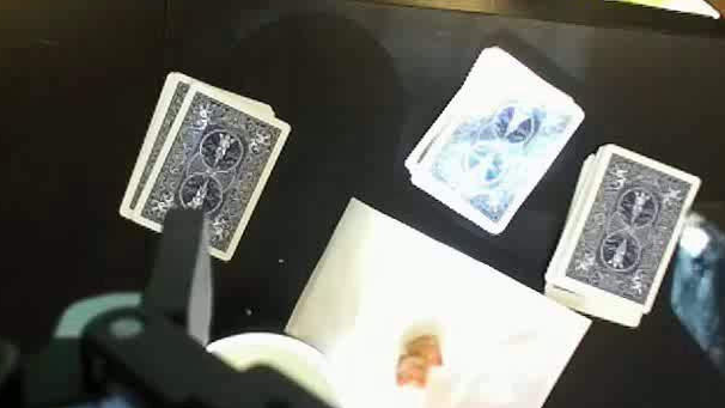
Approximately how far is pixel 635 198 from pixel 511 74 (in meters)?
0.107

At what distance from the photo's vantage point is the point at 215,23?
0.502 m

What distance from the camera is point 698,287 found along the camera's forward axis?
0.525 feet

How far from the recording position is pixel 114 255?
0.510 meters

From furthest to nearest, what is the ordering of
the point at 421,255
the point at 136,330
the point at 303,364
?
the point at 421,255 > the point at 303,364 > the point at 136,330

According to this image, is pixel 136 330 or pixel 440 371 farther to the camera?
pixel 440 371

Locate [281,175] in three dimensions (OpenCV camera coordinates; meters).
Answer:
(-0.048, -0.017, 0.519)

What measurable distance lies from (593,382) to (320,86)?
24.5cm

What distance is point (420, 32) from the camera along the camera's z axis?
1.704ft

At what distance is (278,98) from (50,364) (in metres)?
0.406

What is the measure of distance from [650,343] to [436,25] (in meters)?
0.234

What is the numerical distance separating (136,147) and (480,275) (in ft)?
0.717

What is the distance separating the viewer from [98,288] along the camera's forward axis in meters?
0.512

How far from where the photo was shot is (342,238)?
1.732 feet

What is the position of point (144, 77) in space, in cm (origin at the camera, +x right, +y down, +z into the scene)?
(-12.8, -7.4, 50.0)

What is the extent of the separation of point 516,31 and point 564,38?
29 millimetres

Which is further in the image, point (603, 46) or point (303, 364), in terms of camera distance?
point (603, 46)

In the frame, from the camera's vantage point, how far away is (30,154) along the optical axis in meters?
0.496

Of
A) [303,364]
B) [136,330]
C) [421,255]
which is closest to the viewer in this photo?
[136,330]

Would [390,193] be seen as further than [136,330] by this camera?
Yes

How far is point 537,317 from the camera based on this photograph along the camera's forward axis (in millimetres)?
546

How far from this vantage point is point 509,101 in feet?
1.746

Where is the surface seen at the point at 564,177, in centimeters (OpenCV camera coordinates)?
(12.0, -1.7, 54.3)
